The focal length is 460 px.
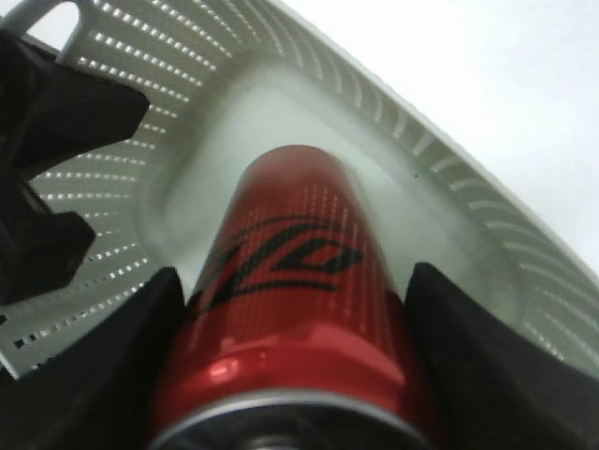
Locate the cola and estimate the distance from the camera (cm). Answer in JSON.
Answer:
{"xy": [290, 271], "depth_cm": 9.5}

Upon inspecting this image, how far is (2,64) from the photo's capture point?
0.468ft

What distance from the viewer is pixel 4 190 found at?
120 mm

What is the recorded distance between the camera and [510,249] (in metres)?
0.224

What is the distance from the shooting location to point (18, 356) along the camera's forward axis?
185 millimetres

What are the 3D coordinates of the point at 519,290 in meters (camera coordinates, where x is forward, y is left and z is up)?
(0.224, -0.106, -0.040)

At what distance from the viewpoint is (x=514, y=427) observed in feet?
0.225

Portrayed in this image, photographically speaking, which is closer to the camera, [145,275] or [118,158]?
[118,158]

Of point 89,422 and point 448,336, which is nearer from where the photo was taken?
point 89,422

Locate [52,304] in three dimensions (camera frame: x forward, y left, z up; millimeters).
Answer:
(210, 113, -44)

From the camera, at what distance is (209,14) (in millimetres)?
194

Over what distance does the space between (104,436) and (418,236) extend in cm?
19.1

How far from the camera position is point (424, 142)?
0.226m

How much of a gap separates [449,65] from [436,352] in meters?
0.163

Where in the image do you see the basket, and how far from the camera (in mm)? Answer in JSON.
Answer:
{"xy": [450, 178], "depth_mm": 226}

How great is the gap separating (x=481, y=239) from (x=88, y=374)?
19.9 centimetres

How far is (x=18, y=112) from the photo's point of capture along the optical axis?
0.475 ft

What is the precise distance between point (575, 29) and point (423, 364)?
17.9cm
